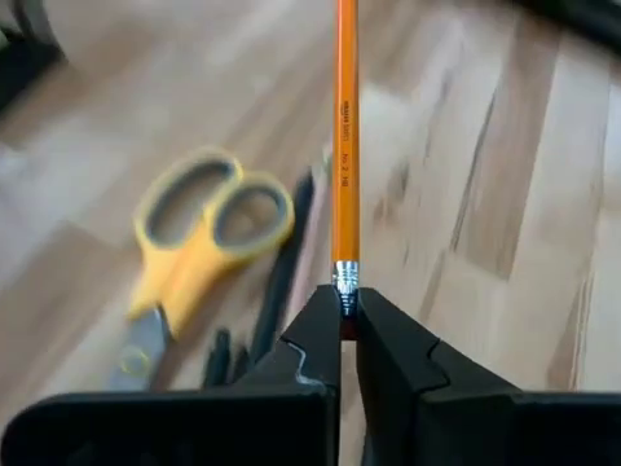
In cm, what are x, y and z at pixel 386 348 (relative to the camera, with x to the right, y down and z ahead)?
(1.3, 2.0, 7.3)

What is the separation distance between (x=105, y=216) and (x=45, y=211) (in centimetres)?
2.8

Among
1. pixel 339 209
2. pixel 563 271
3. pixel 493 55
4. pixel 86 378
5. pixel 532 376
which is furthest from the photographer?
pixel 493 55

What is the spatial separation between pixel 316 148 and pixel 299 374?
0.705 ft

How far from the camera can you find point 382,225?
0.801 ft

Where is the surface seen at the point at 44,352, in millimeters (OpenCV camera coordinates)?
(-112, 50, 177)

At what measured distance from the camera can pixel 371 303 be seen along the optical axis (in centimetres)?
9.3

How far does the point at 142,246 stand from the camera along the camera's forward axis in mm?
202

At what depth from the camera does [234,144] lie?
0.253 m

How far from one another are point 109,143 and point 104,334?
0.110m

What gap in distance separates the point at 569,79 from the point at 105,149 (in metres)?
0.379

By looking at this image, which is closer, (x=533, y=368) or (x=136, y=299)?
(x=136, y=299)

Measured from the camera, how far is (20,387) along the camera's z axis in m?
0.168

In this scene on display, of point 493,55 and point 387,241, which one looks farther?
point 493,55

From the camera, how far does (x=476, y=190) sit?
27.3cm

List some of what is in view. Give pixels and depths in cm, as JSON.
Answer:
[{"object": "orange pencil", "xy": [346, 143], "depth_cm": 11.4}]

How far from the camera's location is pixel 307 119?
275 mm

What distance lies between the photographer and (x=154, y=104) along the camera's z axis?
25.6 centimetres
